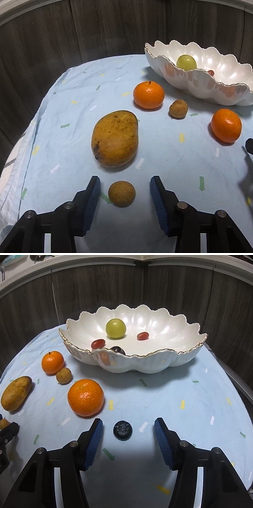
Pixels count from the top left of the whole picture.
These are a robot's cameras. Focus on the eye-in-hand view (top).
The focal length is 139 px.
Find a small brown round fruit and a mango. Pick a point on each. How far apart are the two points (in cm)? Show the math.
Small brown round fruit: pixel (122, 193), depth ≈ 10.6 cm
Mango: pixel (115, 141), depth ≈ 12.0 cm
Offset in the image plane ≈ 4.2 cm
Depth offset = 12.0 - 10.6 = 1.4 cm
Straight-line distance = √(offset in the image plane² + depth offset²) = √(4.2² + 1.4²) = 4.4 cm
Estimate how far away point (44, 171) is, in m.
0.140
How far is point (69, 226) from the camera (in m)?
0.061
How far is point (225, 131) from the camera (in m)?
0.133
